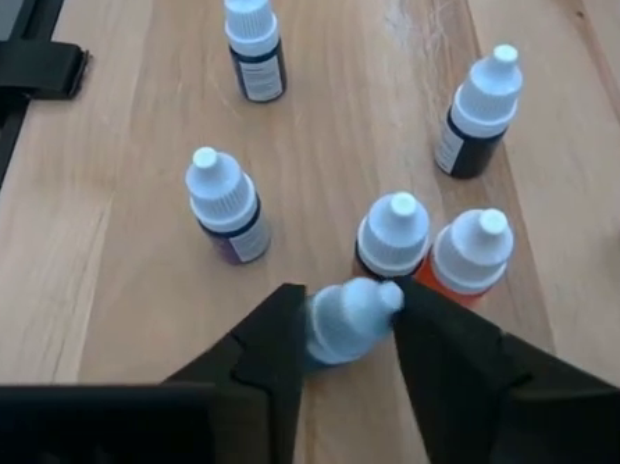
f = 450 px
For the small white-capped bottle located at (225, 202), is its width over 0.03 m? No
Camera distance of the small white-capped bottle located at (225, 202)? 115 mm
